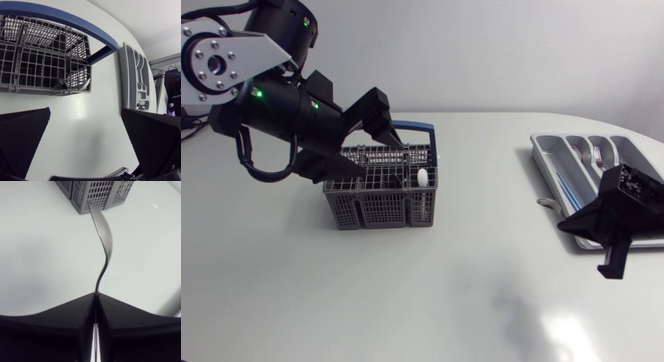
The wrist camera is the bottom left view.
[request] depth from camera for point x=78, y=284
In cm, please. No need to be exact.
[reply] 25
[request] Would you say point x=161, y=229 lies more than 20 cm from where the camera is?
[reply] Yes.
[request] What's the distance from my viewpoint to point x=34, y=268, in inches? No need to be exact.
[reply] 10
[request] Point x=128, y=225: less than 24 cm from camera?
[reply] No.
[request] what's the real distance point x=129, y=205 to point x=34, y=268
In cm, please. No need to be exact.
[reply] 31
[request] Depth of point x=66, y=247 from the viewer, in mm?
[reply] 277
